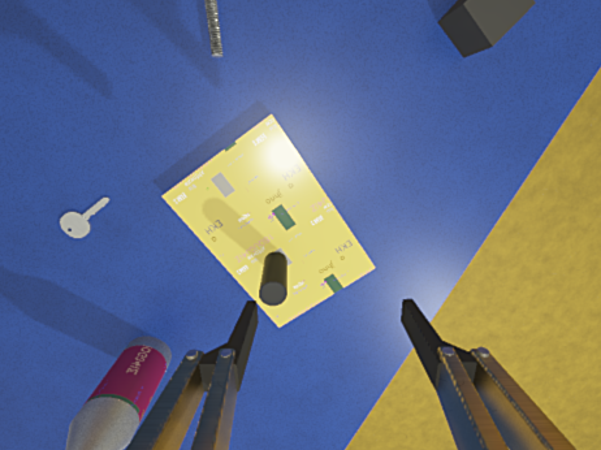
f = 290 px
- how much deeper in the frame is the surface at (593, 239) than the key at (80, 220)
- 950 mm
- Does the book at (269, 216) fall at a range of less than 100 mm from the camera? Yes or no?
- no
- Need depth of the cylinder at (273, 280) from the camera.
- 240 mm
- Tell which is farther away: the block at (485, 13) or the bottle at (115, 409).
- the bottle
